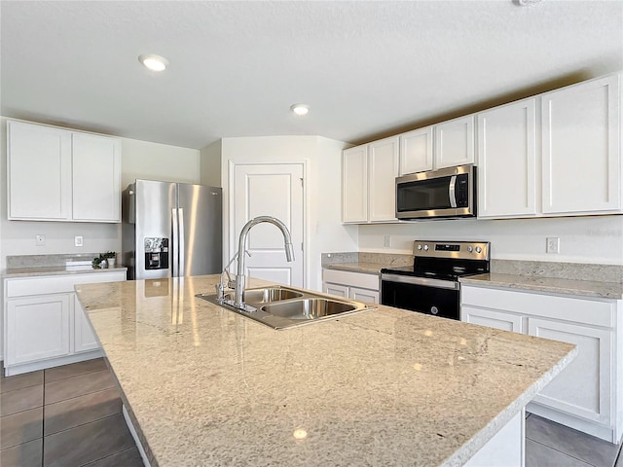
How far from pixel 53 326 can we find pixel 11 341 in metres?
0.29

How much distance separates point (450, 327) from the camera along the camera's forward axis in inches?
46.8

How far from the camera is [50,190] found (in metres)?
3.11

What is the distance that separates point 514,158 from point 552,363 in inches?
79.5

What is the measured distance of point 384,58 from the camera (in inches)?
81.7

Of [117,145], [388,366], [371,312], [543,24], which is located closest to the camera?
[388,366]

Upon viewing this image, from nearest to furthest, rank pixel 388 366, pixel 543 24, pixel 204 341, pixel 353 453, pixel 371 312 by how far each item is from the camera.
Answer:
pixel 353 453, pixel 388 366, pixel 204 341, pixel 371 312, pixel 543 24

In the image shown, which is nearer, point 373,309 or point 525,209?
point 373,309

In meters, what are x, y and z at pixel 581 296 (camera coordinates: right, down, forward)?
(1.56, 0.36, 1.98)

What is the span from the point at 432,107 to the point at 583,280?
1.69 m

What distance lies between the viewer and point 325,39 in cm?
187

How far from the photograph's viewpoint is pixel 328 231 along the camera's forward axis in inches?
150

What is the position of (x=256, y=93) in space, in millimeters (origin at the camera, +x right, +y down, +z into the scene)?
(-414, -1052, 2594)

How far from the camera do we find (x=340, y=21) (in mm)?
1724

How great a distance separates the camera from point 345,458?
48cm

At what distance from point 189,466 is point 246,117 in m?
2.99

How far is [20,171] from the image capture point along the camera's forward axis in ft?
9.78

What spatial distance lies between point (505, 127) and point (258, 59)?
180cm

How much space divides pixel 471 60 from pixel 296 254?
7.63 ft

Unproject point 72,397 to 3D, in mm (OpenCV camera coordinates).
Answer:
(-1718, 1179, 2477)

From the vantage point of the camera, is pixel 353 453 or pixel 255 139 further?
pixel 255 139

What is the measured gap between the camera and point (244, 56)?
2.05 m

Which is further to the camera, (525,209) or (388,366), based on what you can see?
(525,209)
